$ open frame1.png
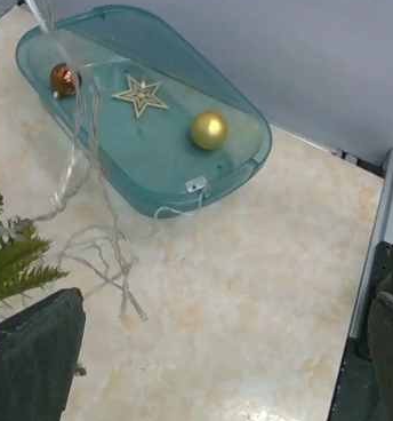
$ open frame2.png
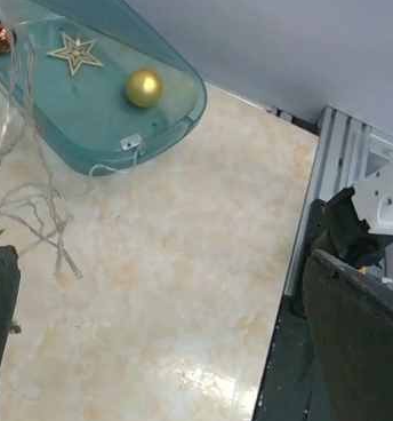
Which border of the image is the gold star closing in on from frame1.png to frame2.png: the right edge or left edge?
left edge
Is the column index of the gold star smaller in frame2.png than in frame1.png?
yes
